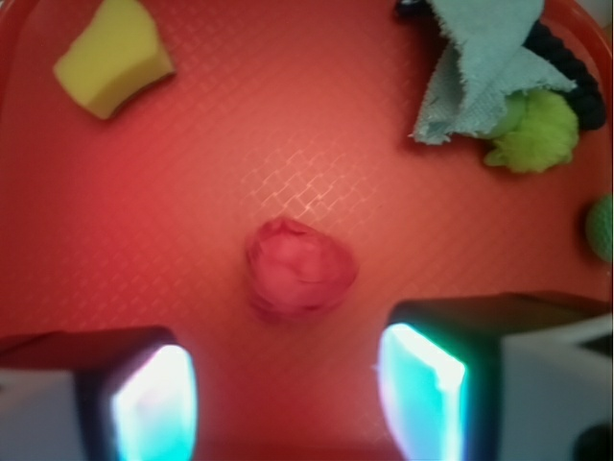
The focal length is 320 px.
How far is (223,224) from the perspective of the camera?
0.17 m

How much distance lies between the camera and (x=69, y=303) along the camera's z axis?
16.6 cm

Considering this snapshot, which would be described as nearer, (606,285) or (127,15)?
(127,15)

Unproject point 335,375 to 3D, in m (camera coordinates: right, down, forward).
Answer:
(0.023, 0.075, 0.168)

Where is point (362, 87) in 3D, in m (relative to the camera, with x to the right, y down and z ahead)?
(0.038, -0.080, 0.169)

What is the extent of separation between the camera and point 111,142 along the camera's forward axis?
166mm

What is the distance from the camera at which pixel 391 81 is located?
0.555 feet

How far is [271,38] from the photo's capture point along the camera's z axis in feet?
0.55

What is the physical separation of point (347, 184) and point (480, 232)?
7.8 cm

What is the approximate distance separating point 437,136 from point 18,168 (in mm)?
225

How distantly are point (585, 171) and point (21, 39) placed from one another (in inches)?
13.68

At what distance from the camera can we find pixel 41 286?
0.17 metres

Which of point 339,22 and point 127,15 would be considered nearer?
point 127,15

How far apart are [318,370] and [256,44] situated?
179 mm

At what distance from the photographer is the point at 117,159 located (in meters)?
0.17

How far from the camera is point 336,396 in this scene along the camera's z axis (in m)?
0.17

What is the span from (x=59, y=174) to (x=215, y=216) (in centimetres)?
9.1

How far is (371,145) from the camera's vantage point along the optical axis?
0.17m

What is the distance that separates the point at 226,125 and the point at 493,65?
128 millimetres

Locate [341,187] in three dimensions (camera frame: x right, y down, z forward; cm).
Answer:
(2.6, -2.5, 16.8)
